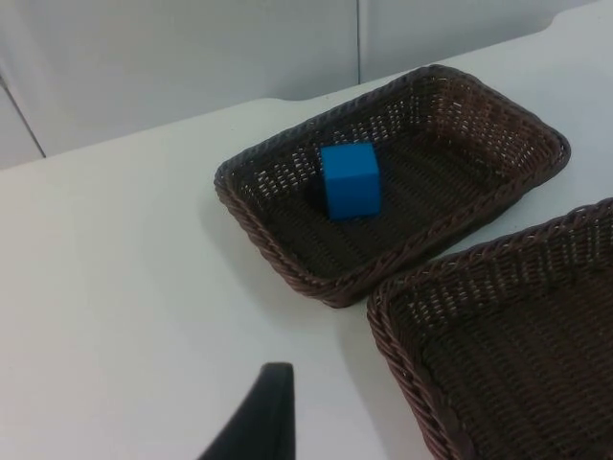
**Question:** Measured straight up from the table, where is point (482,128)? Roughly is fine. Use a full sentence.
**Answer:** Point (482,128) is 40 millimetres above the table.

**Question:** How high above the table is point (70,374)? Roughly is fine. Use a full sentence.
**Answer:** Measured up from the table, point (70,374) is at 0 millimetres.

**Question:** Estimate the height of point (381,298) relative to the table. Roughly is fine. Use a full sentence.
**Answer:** Relative to the table, the height of point (381,298) is 63 millimetres.

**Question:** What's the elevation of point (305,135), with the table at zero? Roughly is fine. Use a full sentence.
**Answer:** Relative to the table, the height of point (305,135) is 65 millimetres.

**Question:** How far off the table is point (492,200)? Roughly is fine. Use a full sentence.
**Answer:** Relative to the table, the height of point (492,200) is 68 millimetres.

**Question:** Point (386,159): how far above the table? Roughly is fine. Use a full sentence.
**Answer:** Measured up from the table, point (386,159) is at 16 millimetres.

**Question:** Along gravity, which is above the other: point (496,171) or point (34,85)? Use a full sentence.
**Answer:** Of point (496,171) and point (34,85), point (34,85) is higher.

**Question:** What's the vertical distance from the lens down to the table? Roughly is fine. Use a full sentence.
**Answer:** The camera is 433 millimetres above the table.

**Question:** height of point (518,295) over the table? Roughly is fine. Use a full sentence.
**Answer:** Point (518,295) is 17 millimetres above the table.

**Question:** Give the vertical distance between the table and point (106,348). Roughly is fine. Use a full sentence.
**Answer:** Point (106,348) is 0 millimetres above the table.

